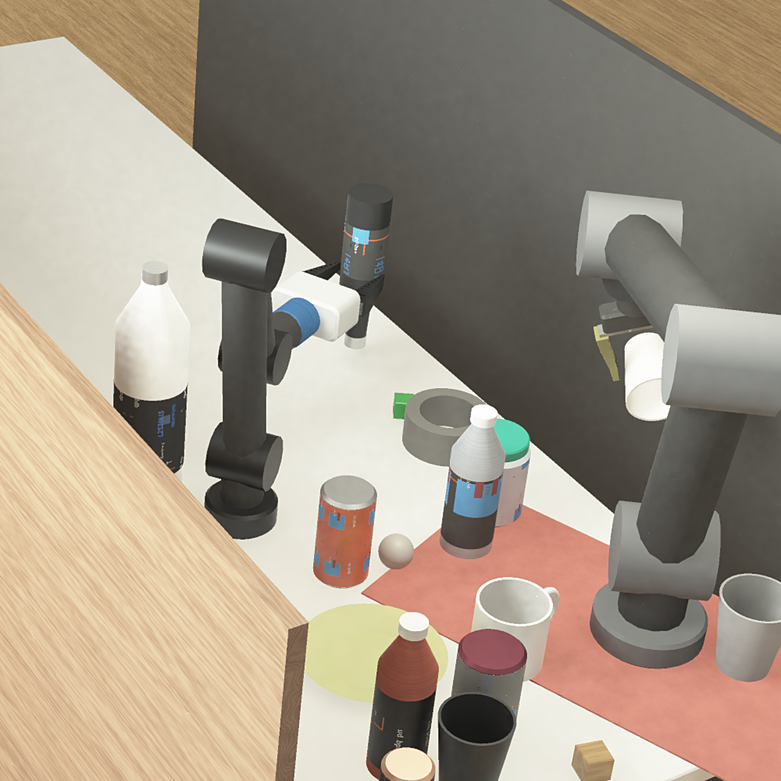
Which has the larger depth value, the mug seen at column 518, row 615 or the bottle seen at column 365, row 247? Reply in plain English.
Between the mug seen at column 518, row 615 and the bottle seen at column 365, row 247, the object deeper in the scene is the bottle.
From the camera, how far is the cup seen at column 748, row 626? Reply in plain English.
The camera sees the cup seen at column 748, row 626 at a depth of 2.29 metres.
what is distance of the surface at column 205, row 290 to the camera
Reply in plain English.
The depth of the surface at column 205, row 290 is 2.97 metres.
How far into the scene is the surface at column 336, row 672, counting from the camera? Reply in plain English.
The surface at column 336, row 672 sits 2.29 metres from the camera.
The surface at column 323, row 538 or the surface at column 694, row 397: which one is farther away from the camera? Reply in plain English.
Comparing the surface at column 323, row 538 with the surface at column 694, row 397, the object at greater depth is the surface at column 323, row 538.
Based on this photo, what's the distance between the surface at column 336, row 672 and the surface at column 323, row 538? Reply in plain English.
From the surface at column 336, row 672 to the surface at column 323, row 538 it is 0.17 metres.
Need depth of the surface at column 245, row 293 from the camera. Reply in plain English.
Measured from the camera, the surface at column 245, row 293 is 2.28 metres away.
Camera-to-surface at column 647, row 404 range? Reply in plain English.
The surface at column 647, row 404 appears at a camera distance of 2.63 metres.
